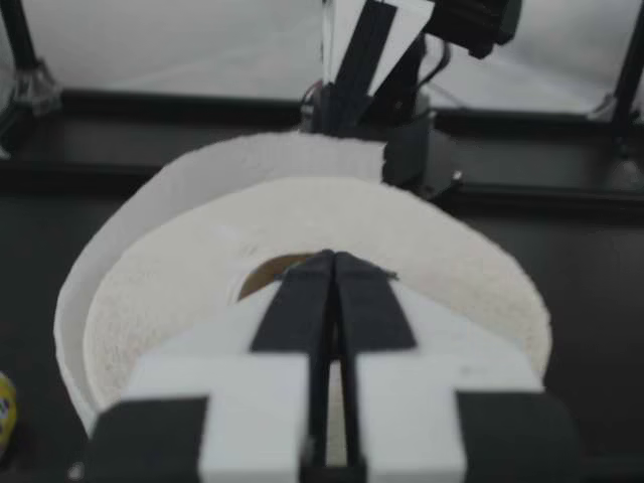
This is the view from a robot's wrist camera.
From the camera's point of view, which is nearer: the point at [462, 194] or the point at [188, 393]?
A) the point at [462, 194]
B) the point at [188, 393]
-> B
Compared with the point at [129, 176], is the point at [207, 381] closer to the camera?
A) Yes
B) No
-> A
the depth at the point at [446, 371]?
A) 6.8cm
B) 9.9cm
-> A
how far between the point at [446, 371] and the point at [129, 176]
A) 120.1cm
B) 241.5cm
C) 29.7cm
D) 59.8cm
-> D
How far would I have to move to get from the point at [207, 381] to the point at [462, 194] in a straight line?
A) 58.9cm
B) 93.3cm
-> A
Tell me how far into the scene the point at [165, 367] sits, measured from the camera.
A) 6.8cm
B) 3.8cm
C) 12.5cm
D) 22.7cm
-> A
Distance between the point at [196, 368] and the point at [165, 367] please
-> 0.3cm
